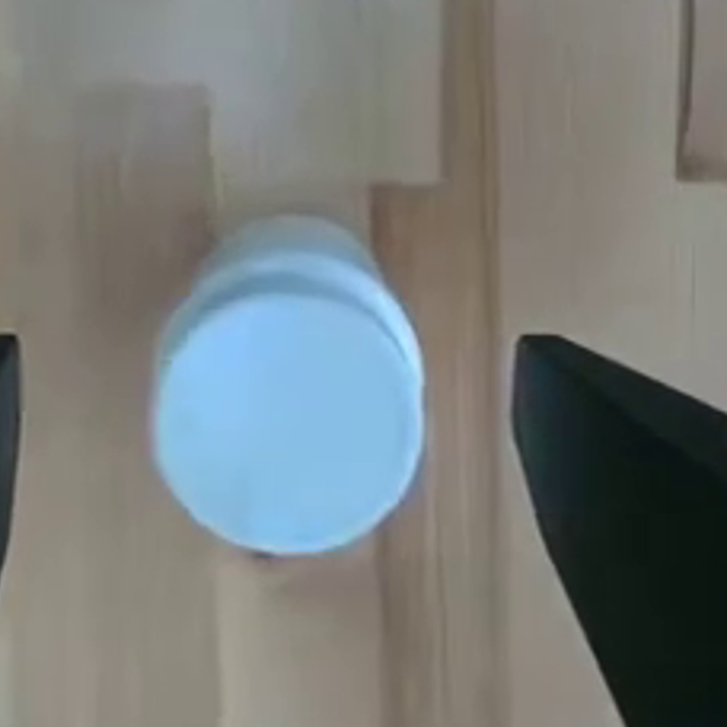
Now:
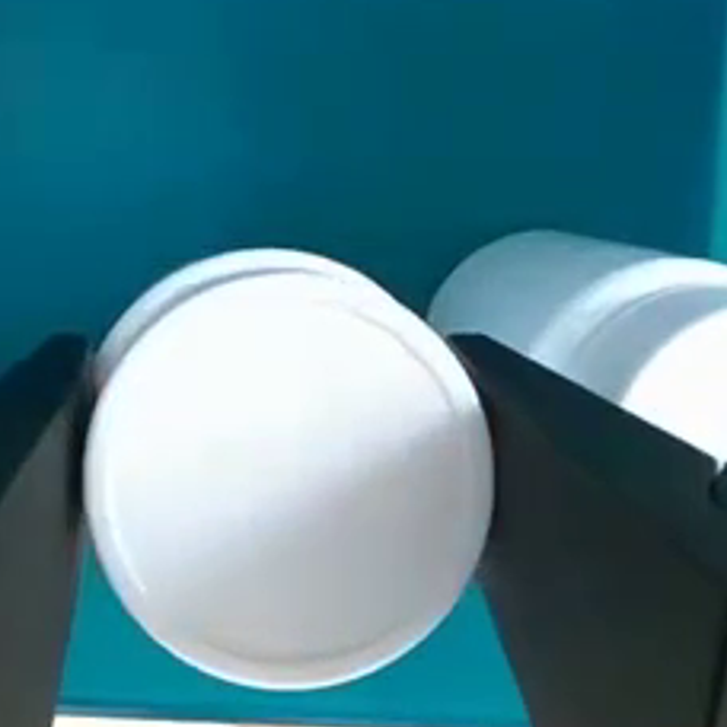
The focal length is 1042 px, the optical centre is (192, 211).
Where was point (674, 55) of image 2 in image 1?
out of view
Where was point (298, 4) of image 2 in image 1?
out of view
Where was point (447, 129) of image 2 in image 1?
out of view
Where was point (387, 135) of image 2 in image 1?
out of view
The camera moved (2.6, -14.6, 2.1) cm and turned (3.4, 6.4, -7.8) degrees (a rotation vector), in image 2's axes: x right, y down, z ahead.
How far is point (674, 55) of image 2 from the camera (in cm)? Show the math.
In image 1: out of view, so can't triangulate
Estimated depth: about 17.4 cm
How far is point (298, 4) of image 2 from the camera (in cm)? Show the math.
In image 1: out of view, so can't triangulate
Estimated depth: about 17.3 cm
